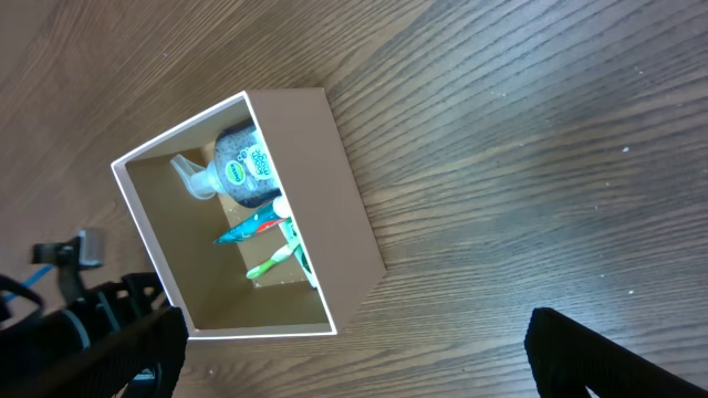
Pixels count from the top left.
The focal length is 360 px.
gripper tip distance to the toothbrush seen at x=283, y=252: 29 centimetres
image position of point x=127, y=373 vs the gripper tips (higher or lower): lower
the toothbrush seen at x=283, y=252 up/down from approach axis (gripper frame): 14 centimetres down
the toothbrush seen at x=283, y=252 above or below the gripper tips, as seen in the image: above
